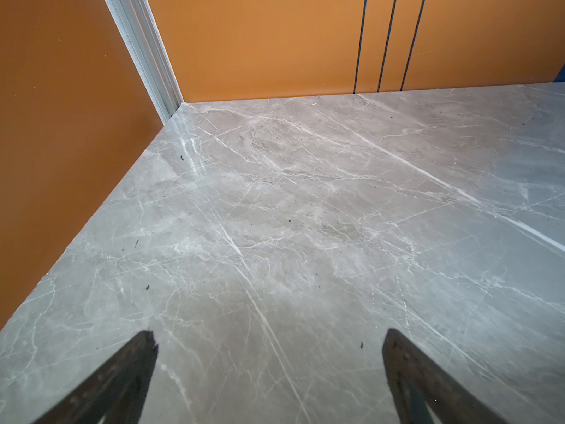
Question: Compute the depth difference, the spot at pixel (99, 289) minus the spot at pixel (202, 345). Use cm. A rough figure will do. Return JSON.
Answer: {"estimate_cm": 3}

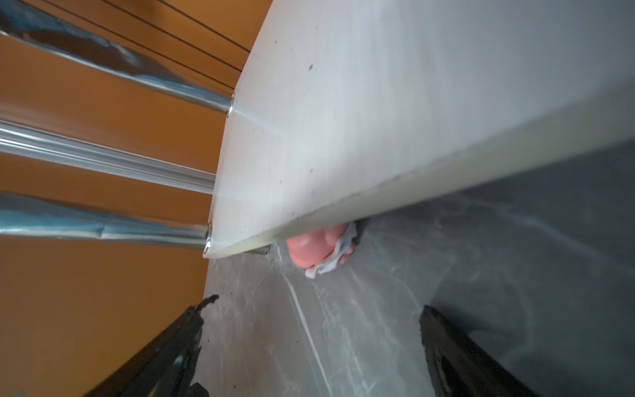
Question: Compute the depth difference, the spot at pixel (185, 56) minus the spot at pixel (443, 339). Use cm. A rough figure will do. Return JSON.
Answer: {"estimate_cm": 23}

